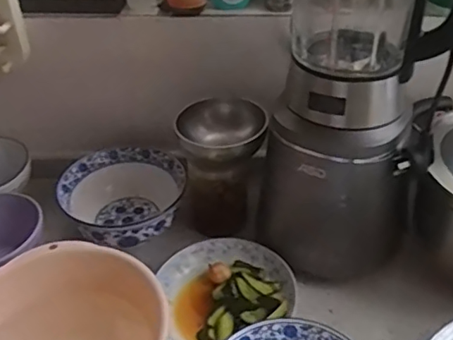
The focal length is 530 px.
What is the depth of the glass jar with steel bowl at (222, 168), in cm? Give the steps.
Opposite edges: (221, 98), (221, 236)
Physical size ≈ 19.1 cm
Size in pixels = 236 − 98 = 138 px
Distance from the camera = focal length × physical size ÷ size in pixels = 530 × 19.1 ÷ 138 = 73.4 cm
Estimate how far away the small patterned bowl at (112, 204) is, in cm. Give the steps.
Opposite edges: (55, 191), (183, 191)
Physical size ≈ 18.0 cm
Size in pixels = 183 − 55 = 128 px
Distance from the camera = focal length × physical size ÷ size in pixels = 530 × 18.0 ÷ 128 = 74.5 cm
